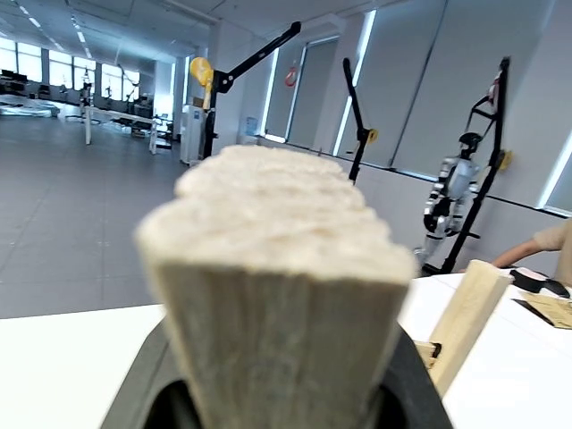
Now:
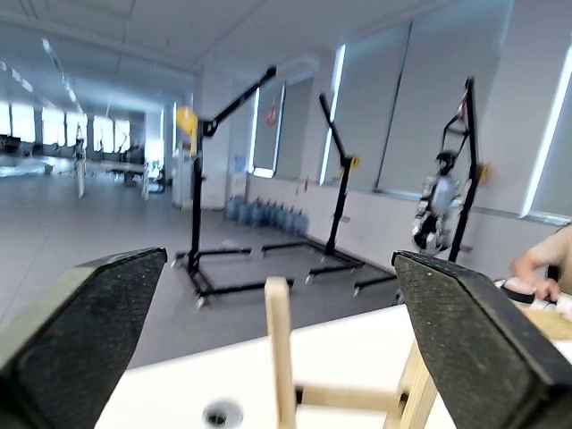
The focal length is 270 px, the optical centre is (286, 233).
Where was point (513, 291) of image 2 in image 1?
[524, 278]
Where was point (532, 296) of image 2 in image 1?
[540, 284]
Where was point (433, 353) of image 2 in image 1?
on the gripper
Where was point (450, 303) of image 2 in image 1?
on the gripper
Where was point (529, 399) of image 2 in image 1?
on the gripper
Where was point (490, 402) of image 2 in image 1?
on the gripper
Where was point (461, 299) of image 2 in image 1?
on the gripper
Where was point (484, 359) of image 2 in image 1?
on the gripper
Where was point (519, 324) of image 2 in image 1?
on the gripper
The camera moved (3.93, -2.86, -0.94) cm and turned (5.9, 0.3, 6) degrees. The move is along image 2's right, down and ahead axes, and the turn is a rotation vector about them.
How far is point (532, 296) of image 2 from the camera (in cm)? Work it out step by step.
Match in image 1: (540, 284)
Lens distortion: small
Without the rotation = (540, 284) rotated by (-5.9, -0.3, -6) degrees = (548, 286)
Disparity in x = 548 - 532 = 16 px
Pixels from centre = 548 - 286 = 262 px
Depth = (focal length * move right - pixels from centre * move ahead) / disparity = (270 * 3.93 - 262 * (-0.94)) / 16 = (1061.1 - (-246.28)) / 16 = 1307.38 / 16 = 81.7 cm
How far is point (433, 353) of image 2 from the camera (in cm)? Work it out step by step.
Match in image 1: it moves with the camera, so can't triangulate
Estimated depth: about 7.3 cm
